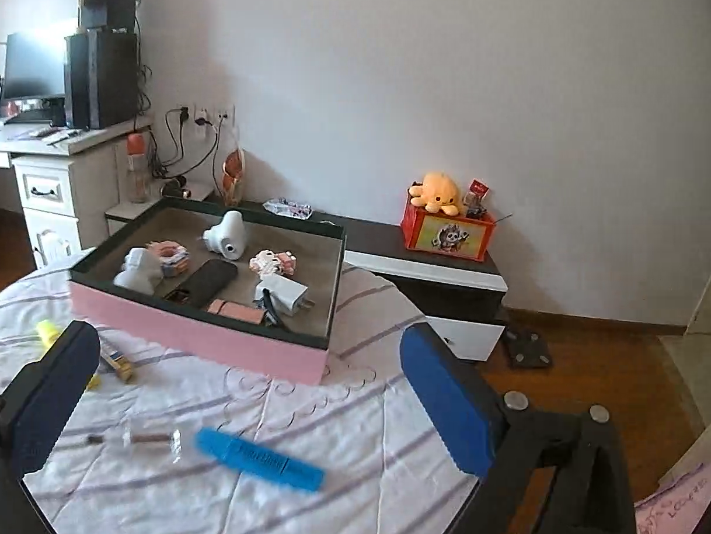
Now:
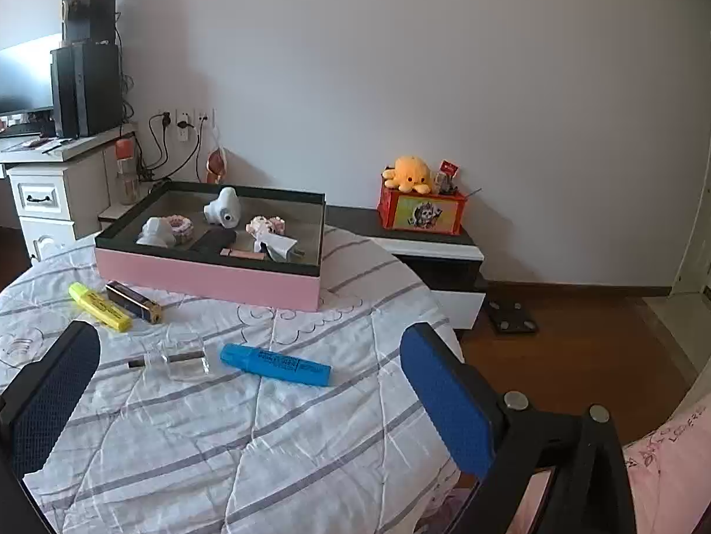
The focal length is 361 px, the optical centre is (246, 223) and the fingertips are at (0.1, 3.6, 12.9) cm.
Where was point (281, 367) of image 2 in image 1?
[265, 465]
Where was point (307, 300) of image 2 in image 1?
[310, 373]
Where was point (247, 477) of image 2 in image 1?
out of view
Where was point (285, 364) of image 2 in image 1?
[269, 462]
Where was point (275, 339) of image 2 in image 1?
[264, 422]
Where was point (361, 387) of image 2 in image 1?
[356, 497]
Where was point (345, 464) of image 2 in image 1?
out of view
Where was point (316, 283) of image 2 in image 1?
[322, 356]
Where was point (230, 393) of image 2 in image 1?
[200, 489]
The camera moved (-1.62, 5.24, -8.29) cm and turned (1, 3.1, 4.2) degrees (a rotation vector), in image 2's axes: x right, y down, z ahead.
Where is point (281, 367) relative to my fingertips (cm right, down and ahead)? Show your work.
In image 1: (265, 465)
Lens distortion: too large to triangulate
Depth ≈ 29.7 cm
Right of the camera ≈ 3.0 cm
Down from the camera ≈ 12.6 cm
Offset = (right, down, depth) - fingertips = (3.0, 12.6, 29.7) - (0.1, 3.6, 12.9) = (2.9, 9.0, 16.8) cm
Between the fingers? no
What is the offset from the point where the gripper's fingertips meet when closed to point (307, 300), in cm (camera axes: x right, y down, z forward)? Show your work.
In image 1: (310, 373)
Lens distortion: too large to triangulate
Depth ≈ 38.5 cm
Right of the camera ≈ 6.7 cm
Down from the camera ≈ 8.4 cm
Offset = (right, down, depth) - fingertips = (6.7, 8.4, 38.5) - (0.1, 3.6, 12.9) = (6.6, 4.8, 25.6) cm
Between the fingers? no
